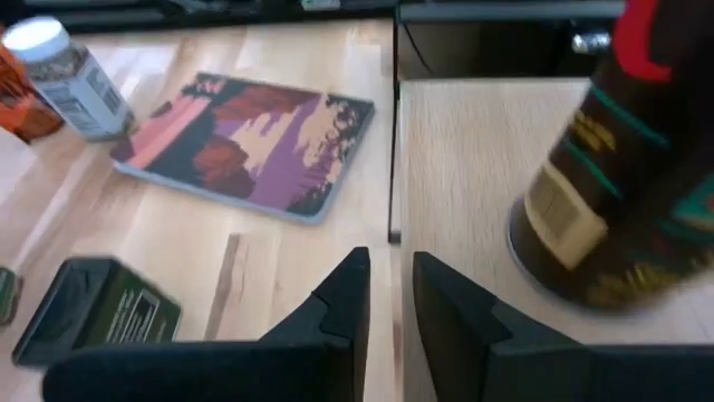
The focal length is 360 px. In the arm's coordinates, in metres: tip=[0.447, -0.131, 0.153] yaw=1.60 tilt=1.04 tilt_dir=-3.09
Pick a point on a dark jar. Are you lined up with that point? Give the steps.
Dark jar: pixel (625, 168)
Where the gripper would land if lowered straight down: (386, 383)
Error right in the image ≈ 0.044 m
Error up in the image ≈ -0.004 m
Image right, in the arm's axes = (cos(yaw), sin(yaw)) = (cos(1.60), sin(1.60)) = (-0.029, 1.000)
Image up, in the arm's axes = (-sin(yaw), cos(yaw)) = (-1.000, -0.029)
Move = error right × image right + error up × image up = 0.044 × (-0.029, 1.000) + (-0.004) × (-1.000, -0.029) = (0.003, 0.044) m
New position = tip + move = (0.447, -0.131) + (0.003, 0.044) = (0.450, -0.087) m
Length of the move = √(0.003² + 0.044²) = 0.044 m
Lined up (within 0.02 m)? 0.044 ≥ 0.02, so no
